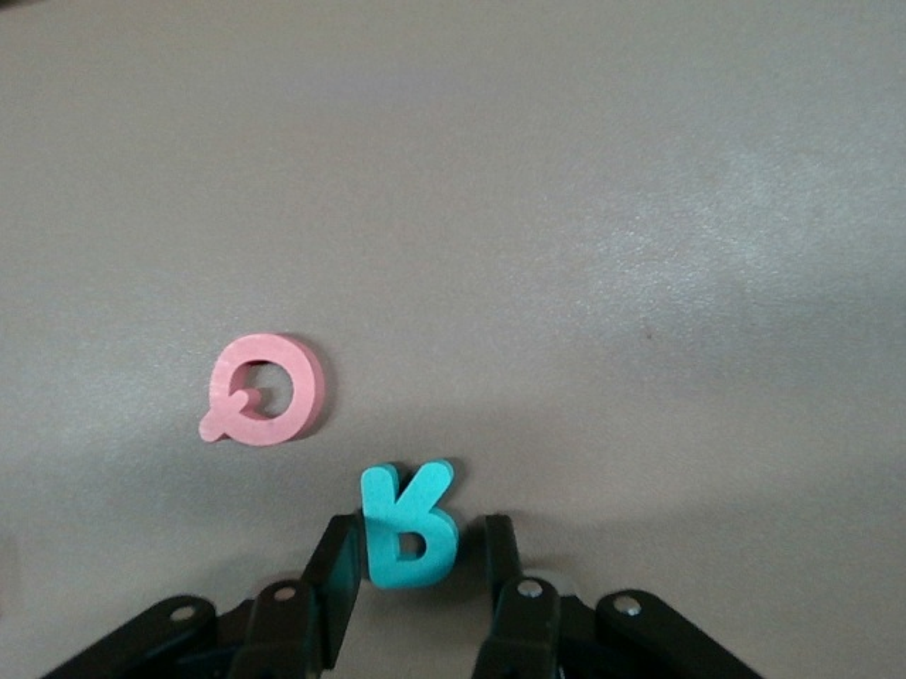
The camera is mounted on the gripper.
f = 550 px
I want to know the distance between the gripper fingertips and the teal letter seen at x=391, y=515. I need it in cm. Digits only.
1.8
